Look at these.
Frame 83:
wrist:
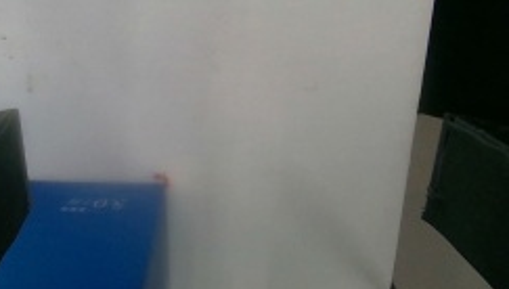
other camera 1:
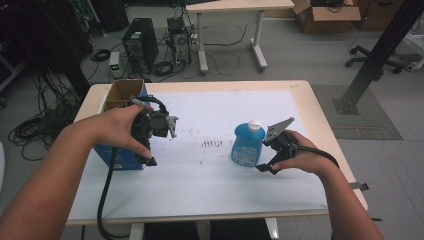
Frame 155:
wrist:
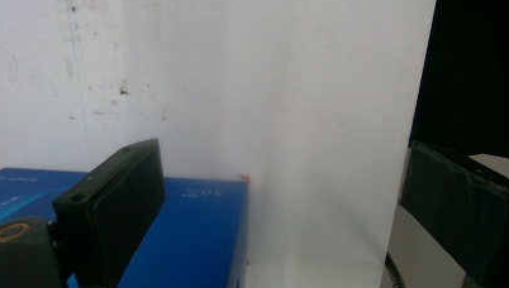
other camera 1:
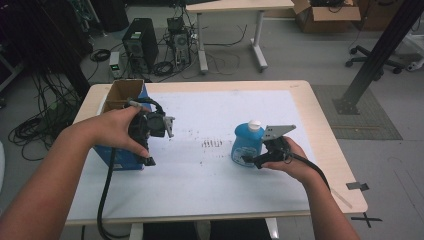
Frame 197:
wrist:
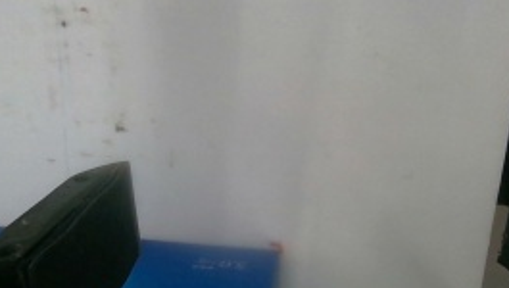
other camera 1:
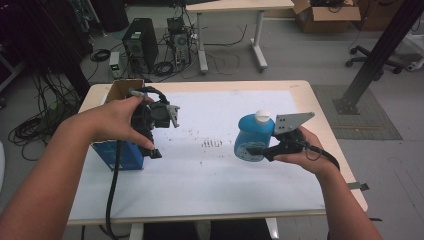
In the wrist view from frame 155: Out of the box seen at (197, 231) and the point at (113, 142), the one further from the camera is the point at (113, 142).
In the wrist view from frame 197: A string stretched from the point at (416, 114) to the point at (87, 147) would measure 22 cm.
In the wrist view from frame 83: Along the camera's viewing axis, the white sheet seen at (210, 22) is 24 cm out.
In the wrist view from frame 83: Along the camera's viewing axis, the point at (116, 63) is 24 cm out.
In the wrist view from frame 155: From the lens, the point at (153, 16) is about 22 cm away.
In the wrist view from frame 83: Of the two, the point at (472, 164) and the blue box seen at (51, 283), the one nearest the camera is the point at (472, 164).
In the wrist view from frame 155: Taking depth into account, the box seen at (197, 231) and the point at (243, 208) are 5 cm apart.
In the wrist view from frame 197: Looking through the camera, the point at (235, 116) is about 28 cm away.
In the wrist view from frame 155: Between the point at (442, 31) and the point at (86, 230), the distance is 39 cm.
